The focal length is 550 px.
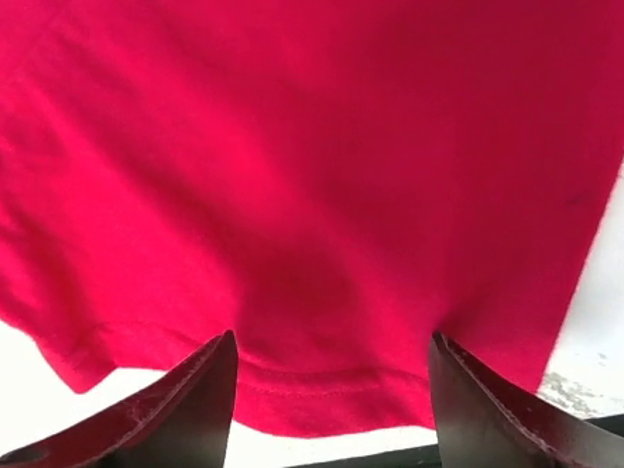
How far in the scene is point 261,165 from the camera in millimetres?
135

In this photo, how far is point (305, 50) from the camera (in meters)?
0.116

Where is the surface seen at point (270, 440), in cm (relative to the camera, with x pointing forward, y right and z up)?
(20.0, -1.5, -7.6)

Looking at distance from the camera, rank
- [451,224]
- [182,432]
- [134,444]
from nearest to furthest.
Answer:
[134,444], [182,432], [451,224]

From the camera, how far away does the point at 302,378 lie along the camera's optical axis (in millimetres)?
163

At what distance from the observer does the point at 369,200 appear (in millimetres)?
132

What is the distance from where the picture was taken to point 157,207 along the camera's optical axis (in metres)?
0.148

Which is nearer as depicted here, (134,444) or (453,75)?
(134,444)

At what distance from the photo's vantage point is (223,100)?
12.7cm

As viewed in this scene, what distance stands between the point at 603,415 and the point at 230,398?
0.108m

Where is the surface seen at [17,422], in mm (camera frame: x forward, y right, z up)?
(238, -127, -82)

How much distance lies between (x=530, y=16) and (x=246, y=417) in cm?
13.7

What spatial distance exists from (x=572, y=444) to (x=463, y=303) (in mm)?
69

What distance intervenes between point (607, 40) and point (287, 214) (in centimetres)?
7.9

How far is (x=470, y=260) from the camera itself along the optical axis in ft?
0.438

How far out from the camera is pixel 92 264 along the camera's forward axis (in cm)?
16.5

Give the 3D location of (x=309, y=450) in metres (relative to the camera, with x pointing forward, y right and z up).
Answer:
(0.197, -0.001, -0.079)

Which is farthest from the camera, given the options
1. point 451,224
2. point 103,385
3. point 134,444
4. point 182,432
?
point 103,385

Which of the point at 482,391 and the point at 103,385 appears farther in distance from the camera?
the point at 103,385

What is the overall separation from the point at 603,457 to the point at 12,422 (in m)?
0.247

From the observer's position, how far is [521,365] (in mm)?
150

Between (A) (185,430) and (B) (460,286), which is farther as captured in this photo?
(B) (460,286)

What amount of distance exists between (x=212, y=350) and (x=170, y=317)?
0.142ft
